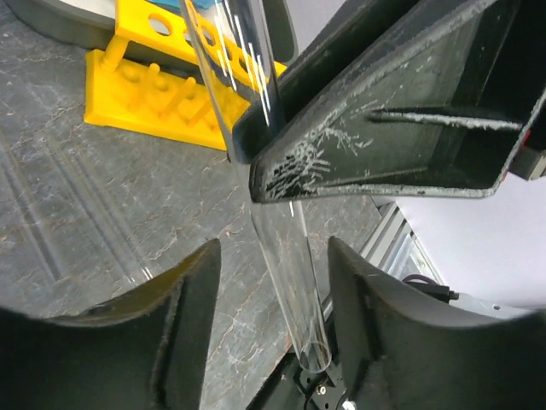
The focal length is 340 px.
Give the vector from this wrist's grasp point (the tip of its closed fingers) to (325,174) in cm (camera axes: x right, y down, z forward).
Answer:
(1.5, -2.8, -5.4)

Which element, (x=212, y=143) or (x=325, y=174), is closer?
(x=325, y=174)

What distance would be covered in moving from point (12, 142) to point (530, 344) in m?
0.343

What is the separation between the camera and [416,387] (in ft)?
0.202

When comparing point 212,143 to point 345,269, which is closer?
point 345,269

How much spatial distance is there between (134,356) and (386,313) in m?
0.052

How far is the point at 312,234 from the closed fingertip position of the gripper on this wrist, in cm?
32.9

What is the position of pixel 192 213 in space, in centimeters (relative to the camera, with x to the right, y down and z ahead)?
(-9.1, 0.8, 35.7)

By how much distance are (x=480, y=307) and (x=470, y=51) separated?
1.009 feet

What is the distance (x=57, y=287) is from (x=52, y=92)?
0.572 ft

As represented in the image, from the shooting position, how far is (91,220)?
0.950ft

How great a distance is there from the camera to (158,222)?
0.329 m

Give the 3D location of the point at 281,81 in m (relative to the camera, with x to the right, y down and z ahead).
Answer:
(0.001, -0.037, 0.099)

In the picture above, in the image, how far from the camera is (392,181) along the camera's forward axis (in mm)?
104

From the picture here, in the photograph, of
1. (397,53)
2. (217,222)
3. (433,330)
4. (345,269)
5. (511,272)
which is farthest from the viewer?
(511,272)

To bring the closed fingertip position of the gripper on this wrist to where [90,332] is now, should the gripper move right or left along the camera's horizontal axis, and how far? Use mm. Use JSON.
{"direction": "left", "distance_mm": 26}

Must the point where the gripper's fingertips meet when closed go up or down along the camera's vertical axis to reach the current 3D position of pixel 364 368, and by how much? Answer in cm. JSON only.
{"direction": "down", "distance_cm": 2.5}

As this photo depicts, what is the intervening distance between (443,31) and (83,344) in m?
0.097

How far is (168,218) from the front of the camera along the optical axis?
33.8 centimetres

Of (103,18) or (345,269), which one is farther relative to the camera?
(103,18)

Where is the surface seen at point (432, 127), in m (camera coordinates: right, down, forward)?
(0.048, -0.025, 0.104)

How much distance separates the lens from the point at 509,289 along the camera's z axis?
0.621m

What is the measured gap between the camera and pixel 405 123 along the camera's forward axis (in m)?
0.099

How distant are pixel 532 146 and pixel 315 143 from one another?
75mm

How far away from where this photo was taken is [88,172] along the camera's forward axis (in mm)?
300

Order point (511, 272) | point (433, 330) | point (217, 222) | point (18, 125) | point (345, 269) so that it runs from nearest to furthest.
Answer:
point (433, 330) < point (345, 269) < point (18, 125) < point (217, 222) < point (511, 272)

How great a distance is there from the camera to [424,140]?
106 millimetres
